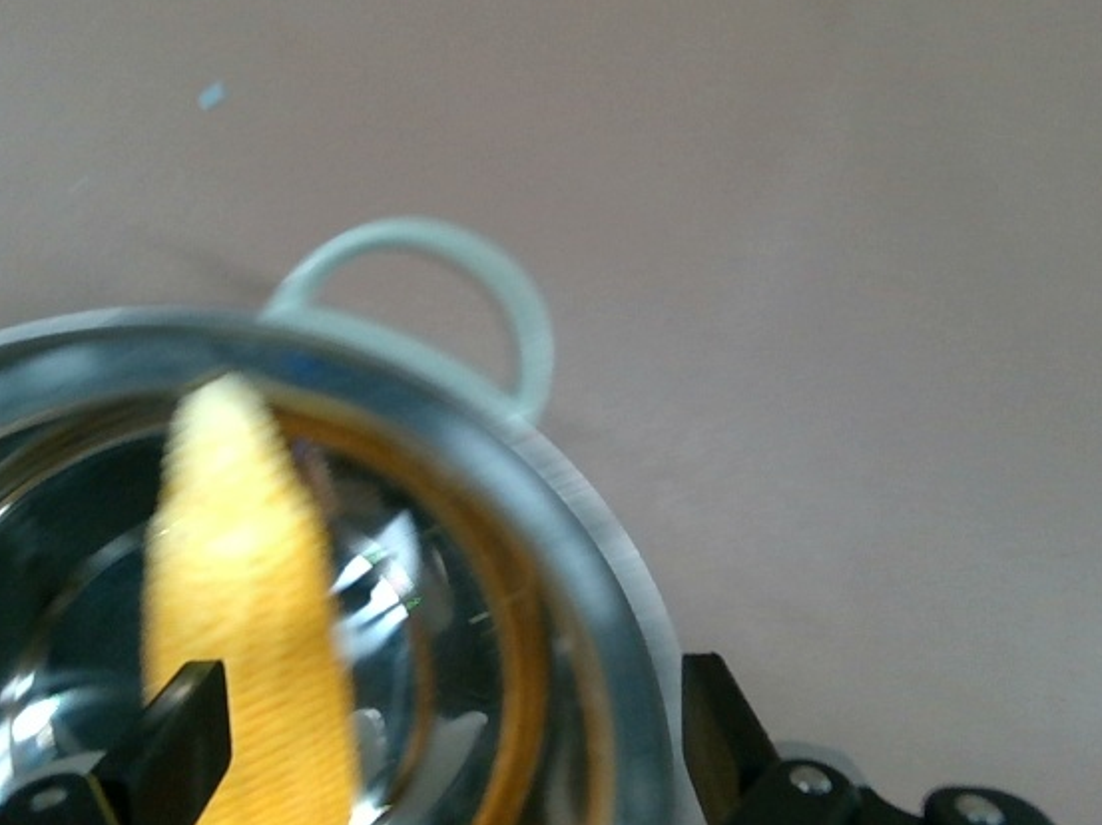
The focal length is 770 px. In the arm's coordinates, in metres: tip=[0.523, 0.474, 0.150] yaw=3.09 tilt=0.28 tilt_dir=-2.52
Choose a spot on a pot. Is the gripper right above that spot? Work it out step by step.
Pot: at (554, 503)
Spot straight below the gripper: (411, 580)
Offset right in the image: about 0.027 m
Offset up in the image: about 0.032 m
Image right, in the arm's axes = (cos(yaw), sin(yaw)) = (cos(3.09), sin(3.09)) = (-0.999, 0.052)
Image up, in the arm's axes = (-sin(yaw), cos(yaw)) = (-0.052, -0.999)
Move = offset right * image right + offset up * image up = 0.027 * (-0.999, 0.052) + 0.032 * (-0.052, -0.999) = (-0.029, -0.031) m
Goal = tip + move = (0.523, 0.474) + (-0.029, -0.031) = (0.494, 0.443) m
Length of the move = sqrt((-0.029)^2 + (-0.031)^2) = 0.042 m
Lined up (within 0.02 m)? 0.042 >= 0.02, so no
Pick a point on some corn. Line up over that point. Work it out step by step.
Corn: at (244, 582)
Spot straight below the gripper: (411, 580)
Offset right in the image: about -0.047 m
Offset up in the image: about 0.015 m
Image right, in the arm's axes = (cos(yaw), sin(yaw)) = (cos(3.09), sin(3.09)) = (-0.999, 0.052)
Image up, in the arm's axes = (-sin(yaw), cos(yaw)) = (-0.052, -0.999)
Move = offset right * image right + offset up * image up = -0.047 * (-0.999, 0.052) + 0.015 * (-0.052, -0.999) = (0.046, -0.017) m
Goal = tip + move = (0.523, 0.474) + (0.046, -0.017) = (0.569, 0.457) m
Length of the move = sqrt(0.046^2 + (-0.017)^2) = 0.049 m
Lined up to begin with (within 0.02 m)? 0.049 >= 0.02, so no
